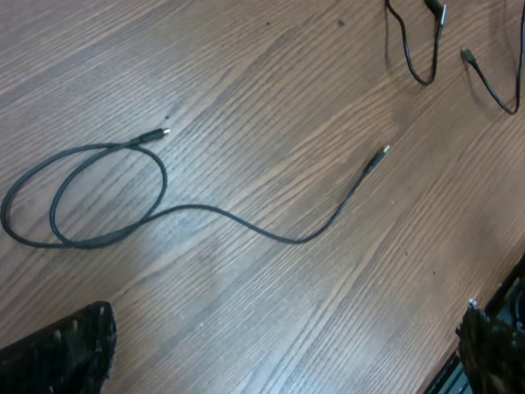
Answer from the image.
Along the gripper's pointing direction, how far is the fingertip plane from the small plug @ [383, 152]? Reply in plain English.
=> I'd say 38.9 centimeters.
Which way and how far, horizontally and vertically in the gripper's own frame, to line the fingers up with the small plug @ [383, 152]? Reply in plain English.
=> It's 12.2 centimeters right and 8.6 centimeters down.
